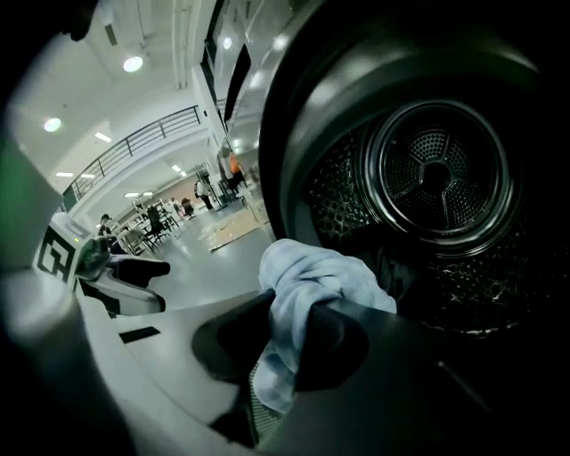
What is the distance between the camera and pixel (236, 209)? around 2.81 m
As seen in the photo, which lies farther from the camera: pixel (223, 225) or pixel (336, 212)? pixel (223, 225)
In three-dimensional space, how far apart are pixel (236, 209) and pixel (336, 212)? around 2.68 m
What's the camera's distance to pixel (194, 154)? around 4.21 m
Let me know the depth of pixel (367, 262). around 0.28 m
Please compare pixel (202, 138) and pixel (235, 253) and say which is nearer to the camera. pixel (235, 253)
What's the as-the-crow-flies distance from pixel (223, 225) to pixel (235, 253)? around 1.07 m
